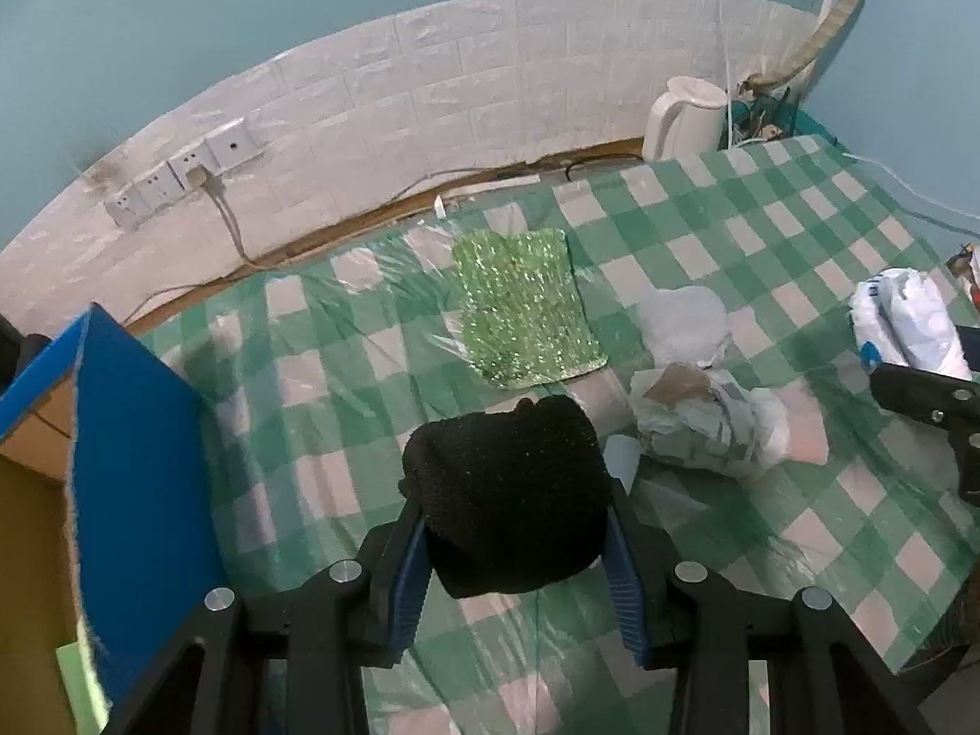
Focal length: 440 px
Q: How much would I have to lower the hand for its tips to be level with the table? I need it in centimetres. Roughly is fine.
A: 8 cm
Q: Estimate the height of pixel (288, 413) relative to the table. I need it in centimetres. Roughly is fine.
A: 0 cm
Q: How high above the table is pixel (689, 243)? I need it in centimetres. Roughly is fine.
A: 0 cm
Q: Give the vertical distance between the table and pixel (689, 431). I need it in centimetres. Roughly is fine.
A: 3 cm
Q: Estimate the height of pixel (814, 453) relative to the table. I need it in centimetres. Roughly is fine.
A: 3 cm
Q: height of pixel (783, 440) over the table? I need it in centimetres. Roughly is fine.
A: 3 cm
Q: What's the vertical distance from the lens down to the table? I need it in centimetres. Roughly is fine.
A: 21 cm
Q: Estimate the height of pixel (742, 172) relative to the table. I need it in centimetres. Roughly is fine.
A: 2 cm
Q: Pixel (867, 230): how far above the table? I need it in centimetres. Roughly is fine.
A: 3 cm
